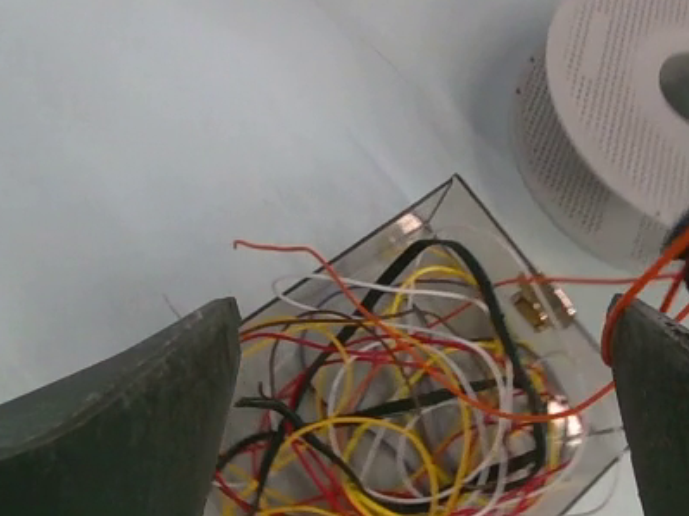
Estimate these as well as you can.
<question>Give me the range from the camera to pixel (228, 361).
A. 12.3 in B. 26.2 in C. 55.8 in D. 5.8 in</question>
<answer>D.</answer>
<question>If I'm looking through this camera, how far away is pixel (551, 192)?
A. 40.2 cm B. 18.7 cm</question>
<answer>A.</answer>
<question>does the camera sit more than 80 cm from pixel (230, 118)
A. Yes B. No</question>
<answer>B.</answer>
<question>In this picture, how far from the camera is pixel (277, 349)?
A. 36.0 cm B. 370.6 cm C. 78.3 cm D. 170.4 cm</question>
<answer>A.</answer>
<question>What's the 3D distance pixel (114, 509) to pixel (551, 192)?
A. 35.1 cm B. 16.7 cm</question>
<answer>A.</answer>
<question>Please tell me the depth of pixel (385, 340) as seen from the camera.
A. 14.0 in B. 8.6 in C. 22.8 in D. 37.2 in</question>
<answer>A.</answer>
